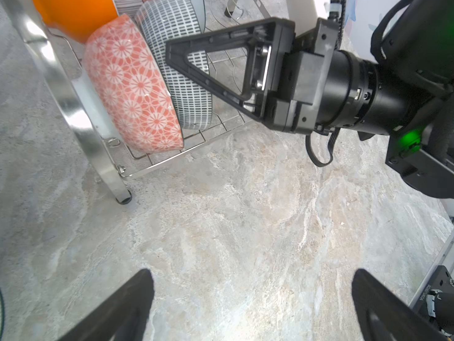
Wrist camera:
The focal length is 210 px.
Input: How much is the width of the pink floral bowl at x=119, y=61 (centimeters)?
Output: 4.7 centimeters
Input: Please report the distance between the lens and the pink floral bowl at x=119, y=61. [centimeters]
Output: 14.6 centimeters
